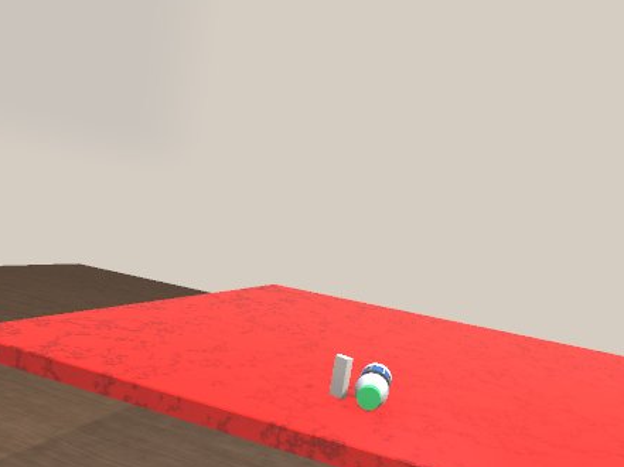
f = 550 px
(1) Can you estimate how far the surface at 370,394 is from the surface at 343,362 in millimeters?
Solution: 68 millimeters
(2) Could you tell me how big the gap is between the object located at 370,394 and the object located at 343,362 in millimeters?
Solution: 10 millimeters
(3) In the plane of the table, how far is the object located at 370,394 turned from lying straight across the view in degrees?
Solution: 78 deg
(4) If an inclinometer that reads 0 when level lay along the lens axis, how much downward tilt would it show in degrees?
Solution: 1 deg
